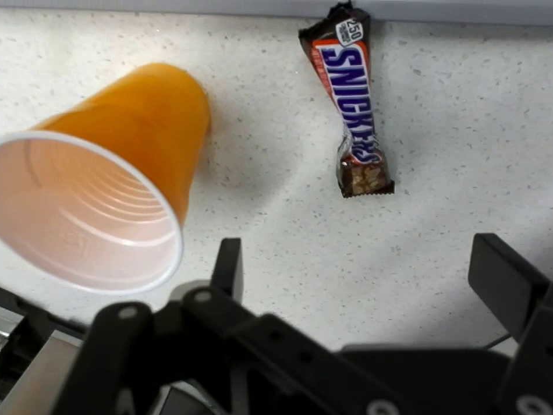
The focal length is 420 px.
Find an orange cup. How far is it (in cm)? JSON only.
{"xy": [82, 179], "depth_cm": 23.0}
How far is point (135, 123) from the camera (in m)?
0.187
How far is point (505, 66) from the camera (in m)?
0.235
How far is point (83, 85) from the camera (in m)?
0.275
